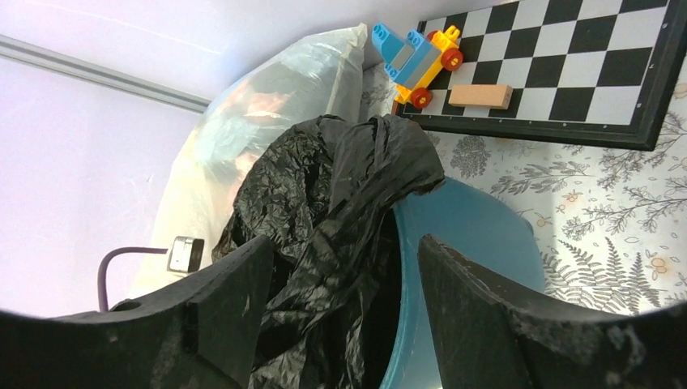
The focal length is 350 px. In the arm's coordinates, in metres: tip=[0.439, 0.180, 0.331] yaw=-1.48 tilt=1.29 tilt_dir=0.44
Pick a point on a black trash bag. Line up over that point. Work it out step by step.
Black trash bag: pixel (337, 169)
Where the gripper would land: (594, 266)
Error right in the picture: about -0.044 m
Error up in the picture: about 0.050 m
Picture right, in the arm's axes = (cos(yaw), sin(yaw)) = (cos(-1.48), sin(-1.48)) = (0.091, -0.996)
Picture up, in the arm's axes = (-sin(yaw), cos(yaw)) = (0.996, 0.091)
Move = error right * picture right + error up * picture up = -0.044 * (0.091, -0.996) + 0.050 * (0.996, 0.091) = (0.046, 0.048) m
New position = tip + move = (0.439, 0.180) + (0.046, 0.048) = (0.485, 0.228) m
Length of the move = sqrt(0.046^2 + 0.048^2) = 0.066 m
Lined up already (within 0.02 m)? 0.066 >= 0.02, so no
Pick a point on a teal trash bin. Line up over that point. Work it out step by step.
Teal trash bin: pixel (456, 214)
Where the gripper would land: (594, 266)
Error right in the picture: about -0.027 m
Error up in the picture: about 0.033 m
Picture right, in the arm's axes = (cos(yaw), sin(yaw)) = (cos(-1.48), sin(-1.48)) = (0.091, -0.996)
Picture up, in the arm's axes = (-sin(yaw), cos(yaw)) = (0.996, 0.091)
Move = error right * picture right + error up * picture up = -0.027 * (0.091, -0.996) + 0.033 * (0.996, 0.091) = (0.030, 0.030) m
New position = tip + move = (0.439, 0.180) + (0.030, 0.030) = (0.469, 0.210) m
Length of the move = sqrt(0.030^2 + 0.030^2) = 0.042 m
Lined up already (within 0.02 m)? 0.042 >= 0.02, so no
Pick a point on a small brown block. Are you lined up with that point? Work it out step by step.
Small brown block: pixel (490, 96)
Where the gripper would land: (594, 266)
Error right in the picture: about -0.059 m
Error up in the picture: about 0.196 m
Picture right, in the arm's axes = (cos(yaw), sin(yaw)) = (cos(-1.48), sin(-1.48)) = (0.091, -0.996)
Picture up, in the arm's axes = (-sin(yaw), cos(yaw)) = (0.996, 0.091)
Move = error right * picture right + error up * picture up = -0.059 * (0.091, -0.996) + 0.196 * (0.996, 0.091) = (0.190, 0.077) m
New position = tip + move = (0.439, 0.180) + (0.190, 0.077) = (0.629, 0.257) m
Length of the move = sqrt(0.190^2 + 0.077^2) = 0.205 m
Lined up (within 0.02 m)? 0.205 >= 0.02, so no
